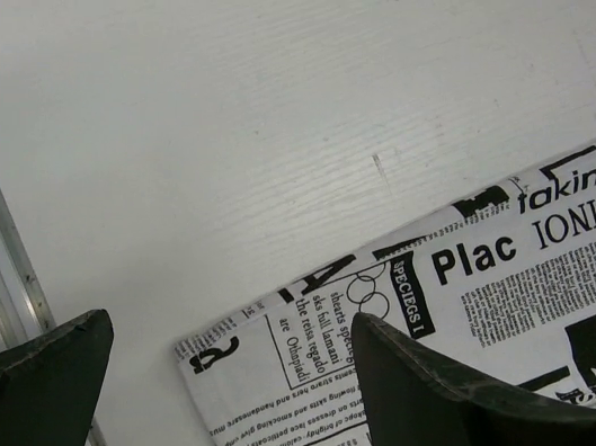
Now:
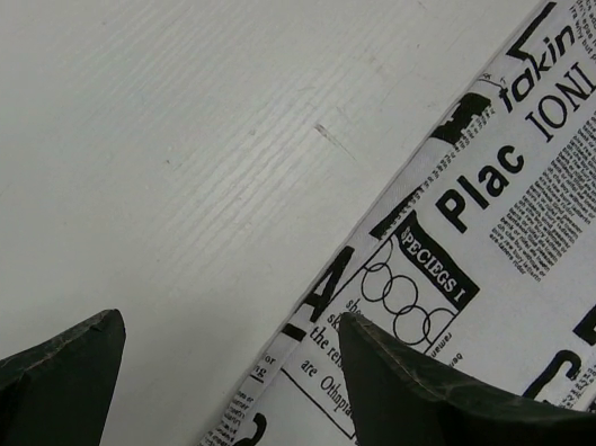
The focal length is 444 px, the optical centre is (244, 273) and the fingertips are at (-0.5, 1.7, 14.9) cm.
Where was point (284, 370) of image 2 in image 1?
[267, 317]
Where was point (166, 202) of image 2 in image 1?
[243, 159]
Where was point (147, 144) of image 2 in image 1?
[248, 114]
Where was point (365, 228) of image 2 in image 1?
[371, 247]
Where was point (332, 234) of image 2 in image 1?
[348, 238]
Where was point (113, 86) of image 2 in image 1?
[244, 63]
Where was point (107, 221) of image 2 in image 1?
[197, 154]
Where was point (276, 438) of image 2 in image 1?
[240, 361]
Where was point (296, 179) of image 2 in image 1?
[341, 186]
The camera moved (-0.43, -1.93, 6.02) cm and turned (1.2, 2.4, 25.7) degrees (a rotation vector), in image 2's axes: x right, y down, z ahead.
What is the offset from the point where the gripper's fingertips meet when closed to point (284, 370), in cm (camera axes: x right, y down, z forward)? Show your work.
Match in image 1: (267, 317)
Lens distortion: small
Without the rotation = (267, 317) rotated by (-1.2, -2.4, -25.7) degrees = (268, 316)
Parallax in y = 316 - 370 = -54 px
Pixels from centre = 316 - 273 = 43 px
Depth = (focal length * move down - pixels from centre * move ahead) / parallax = (444 * (-1.93) - 43 * 6.02) / (-54) = (-856.92 - 258.86) / (-54) = -1115.78 / (-54) = 20.7 cm
Right of the camera = (x - centre x) * depth / focal length = (284 - 244) * 20.7 / 444 = 1.9 cm
Down from the camera = (y - centre y) * depth / focal length = (370 - 273) * 20.7 / 444 = 4.5 cm
From the fingertips = (right, down, depth) - fingertips = (1.9, 4.5, 20.7) - (-0.5, 1.7, 14.9) = (2.4, 2.8, 5.8) cm
Would the fingertips close on that exact spot? no
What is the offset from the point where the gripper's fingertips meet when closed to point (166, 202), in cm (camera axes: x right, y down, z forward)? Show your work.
Match in image 1: (243, 159)
Lens distortion: small, but the parallax is too slight for a reliable depth
Depth by eye ≈ 19.9 cm
Right of the camera = (x - centre x) * depth / focal length = (166 - 244) * 19.9 / 444 = -3.5 cm
Down from the camera = (y - centre y) * depth / focal length = (202 - 273) * 19.9 / 444 = -3.2 cm
From the fingertips = (right, down, depth) - fingertips = (-3.5, -3.2, 19.9) - (-0.5, 1.7, 14.9) = (-3.0, -4.9, 5.0) cm
Would the fingertips close on that exact spot? no
